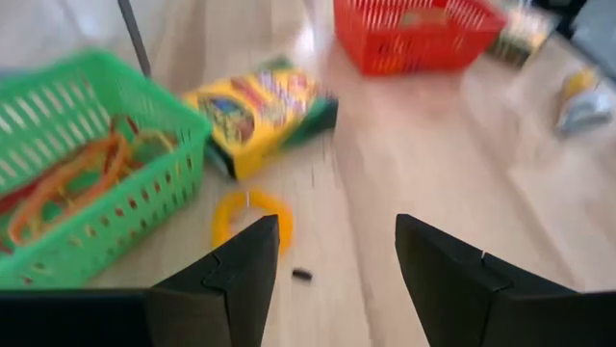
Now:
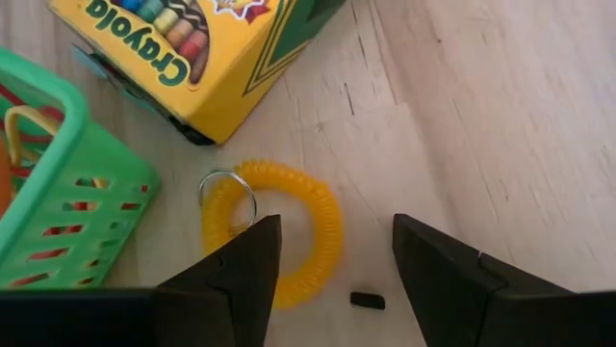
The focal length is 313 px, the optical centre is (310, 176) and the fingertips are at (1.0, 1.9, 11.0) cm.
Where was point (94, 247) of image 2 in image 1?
[150, 213]
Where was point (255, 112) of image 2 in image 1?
[261, 172]
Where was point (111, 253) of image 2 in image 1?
[152, 224]
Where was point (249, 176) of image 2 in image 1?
[250, 199]
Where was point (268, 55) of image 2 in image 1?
[279, 144]
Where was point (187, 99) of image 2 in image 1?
[238, 150]
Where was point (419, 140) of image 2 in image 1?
[345, 202]
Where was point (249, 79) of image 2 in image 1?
[268, 151]
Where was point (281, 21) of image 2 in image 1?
[290, 132]
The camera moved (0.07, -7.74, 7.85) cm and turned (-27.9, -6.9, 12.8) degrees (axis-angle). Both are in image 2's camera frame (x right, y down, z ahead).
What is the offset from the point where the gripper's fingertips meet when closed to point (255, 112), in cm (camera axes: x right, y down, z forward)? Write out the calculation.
Match in image 1: (261, 172)
Lens distortion: small
Without the rotation = (261, 172) rotated by (27.9, 6.9, -12.8) degrees = (277, 16)
Parallax in y = 16 - 112 = -96 px
Pixels from centre = 16 - 176 = -160 px
Depth = (focal length * move down - pixels from centre * move ahead) / parallax = (313 * (-7.74) - (-160) * 7.85) / (-96) = (-2422.62 - (-1256)) / (-96) = -1166.62 / (-96) = 12.2 cm
Right of the camera = (x - centre x) * depth / focal length = (255 - 310) * 12.2 / 313 = -2.1 cm
Down from the camera = (y - centre y) * depth / focal length = (112 - 176) * 12.2 / 313 = -2.5 cm
Offset = (right, down, depth) - fingertips = (-2.1, -2.5, 12.2) - (1.0, 1.9, 11.0) = (-3.1, -4.4, 1.2) cm
Between the fingers? no
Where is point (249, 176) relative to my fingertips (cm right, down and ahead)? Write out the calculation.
Match in image 1: (250, 199)
Lens distortion: small
Without the rotation = (250, 199) rotated by (27.9, 6.9, -12.8) degrees = (275, 51)
Parallax in y = 51 - 176 = -125 px
Pixels from centre = 51 - 176 = -125 px
Depth = (focal length * move down - pixels from centre * move ahead) / parallax = (313 * (-7.74) - (-125) * 7.85) / (-125) = (-2422.62 - (-981.25)) / (-125) = -1441.37 / (-125) = 11.5 cm
Right of the camera = (x - centre x) * depth / focal length = (249 - 310) * 11.5 / 313 = -2.2 cm
Down from the camera = (y - centre y) * depth / focal length = (176 - 176) * 11.5 / 313 = 0.0 cm
Offset = (right, down, depth) - fingertips = (-2.2, 0.0, 11.5) - (1.0, 1.9, 11.0) = (-3.2, -1.9, 0.5) cm
Between the fingers? maybe
